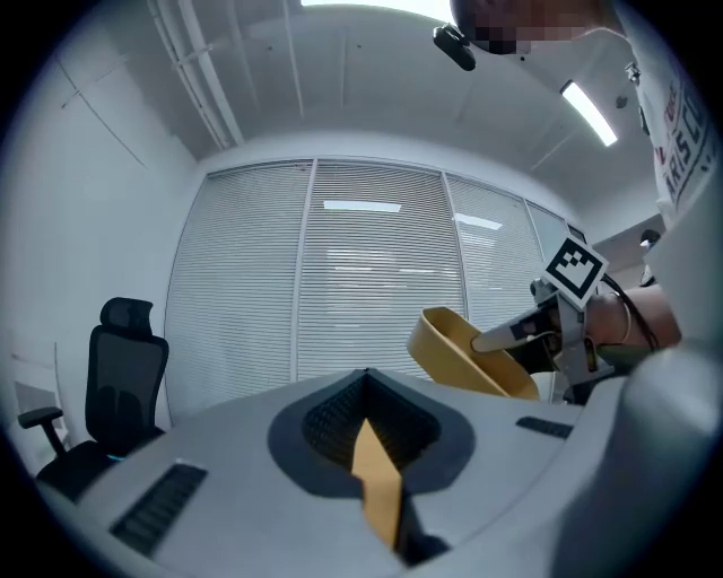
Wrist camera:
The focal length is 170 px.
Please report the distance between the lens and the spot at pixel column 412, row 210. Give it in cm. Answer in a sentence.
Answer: Looking through the camera, the spot at pixel column 412, row 210 is about 105.1 cm away.
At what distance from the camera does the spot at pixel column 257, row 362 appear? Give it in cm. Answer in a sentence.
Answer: The spot at pixel column 257, row 362 is at a depth of 81.2 cm.
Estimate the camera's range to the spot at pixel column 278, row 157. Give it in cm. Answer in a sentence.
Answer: The spot at pixel column 278, row 157 sits 103.6 cm from the camera.
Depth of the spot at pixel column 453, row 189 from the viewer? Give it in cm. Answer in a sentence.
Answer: The spot at pixel column 453, row 189 is at a depth of 113.1 cm.
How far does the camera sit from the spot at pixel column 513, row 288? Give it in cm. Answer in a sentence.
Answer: The camera sees the spot at pixel column 513, row 288 at a depth of 101.2 cm.
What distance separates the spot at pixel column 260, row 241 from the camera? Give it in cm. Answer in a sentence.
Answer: The depth of the spot at pixel column 260, row 241 is 93.6 cm.
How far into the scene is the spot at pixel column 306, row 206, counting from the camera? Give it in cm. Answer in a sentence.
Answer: The spot at pixel column 306, row 206 is at a depth of 99.0 cm.
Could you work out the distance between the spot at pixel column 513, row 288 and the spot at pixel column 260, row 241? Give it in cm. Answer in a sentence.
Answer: The Euclidean distance from the spot at pixel column 513, row 288 to the spot at pixel column 260, row 241 measures 176.1 cm.
